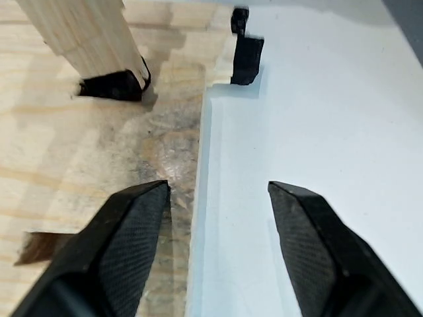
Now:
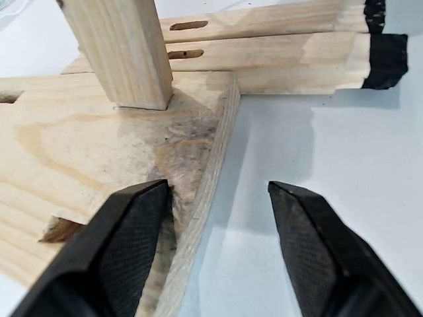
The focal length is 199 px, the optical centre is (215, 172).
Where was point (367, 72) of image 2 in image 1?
[231, 73]
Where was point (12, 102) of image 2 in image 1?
out of view
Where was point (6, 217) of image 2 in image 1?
out of view
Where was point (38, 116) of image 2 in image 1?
out of view
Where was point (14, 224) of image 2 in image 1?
out of view
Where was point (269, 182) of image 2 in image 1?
on the gripper
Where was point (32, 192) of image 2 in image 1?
out of view
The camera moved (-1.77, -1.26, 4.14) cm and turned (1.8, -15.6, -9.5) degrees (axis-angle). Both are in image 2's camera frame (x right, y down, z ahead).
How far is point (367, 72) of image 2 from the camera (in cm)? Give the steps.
In image 1: (231, 73)
Lens distortion: small
Without the rotation = (231, 73) rotated by (-1.8, 15.6, 9.5) degrees = (304, 83)
Disparity in x = 304 − 367 = -63 px
Pixels from centre = 304 − 215 = 89 px
Depth = (focal length × move right − pixels from centre × move ahead) / disparity = (199 × (-1.77) − 89 × 4.14) / (-63) = (-352.23 − 368.46) / (-63) = -720.69 / (-63) = 11.4 cm
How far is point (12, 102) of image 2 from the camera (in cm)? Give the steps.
In image 1: out of view, so can't triangulate
Depth by eye ≈ 17.6 cm
